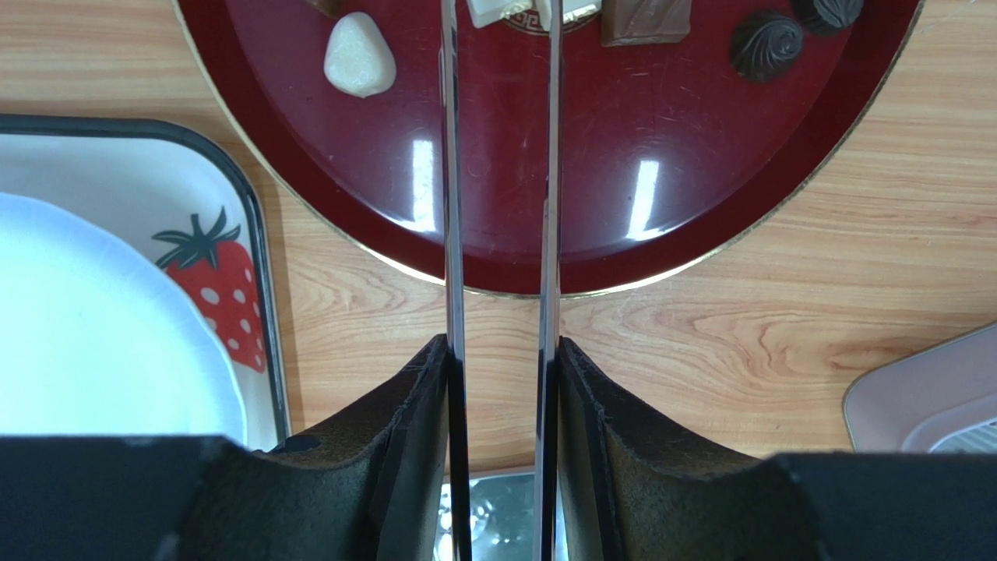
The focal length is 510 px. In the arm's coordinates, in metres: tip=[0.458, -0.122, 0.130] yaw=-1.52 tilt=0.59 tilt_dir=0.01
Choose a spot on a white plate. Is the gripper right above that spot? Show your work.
White plate: at (93, 339)
Spot straight below the gripper: (499, 264)
Offset right in the image ≈ -0.210 m
Offset up in the image ≈ -0.041 m
Image right, in the arm's axes = (cos(yaw), sin(yaw)) = (cos(-1.52), sin(-1.52)) = (0.051, -0.999)
Image up, in the arm's axes = (-sin(yaw), cos(yaw)) = (0.999, 0.051)
Move = offset right · image right + offset up · image up = -0.210 · (0.051, -0.999) + (-0.041) · (0.999, 0.051) = (-0.052, 0.208) m
New position = tip + move = (0.458, -0.122) + (-0.052, 0.208) = (0.406, 0.086) m
Distance to move = √((-0.052)² + 0.208²) = 0.214 m
Lined up (within 0.02 m)? 0.214 ≥ 0.02, so no
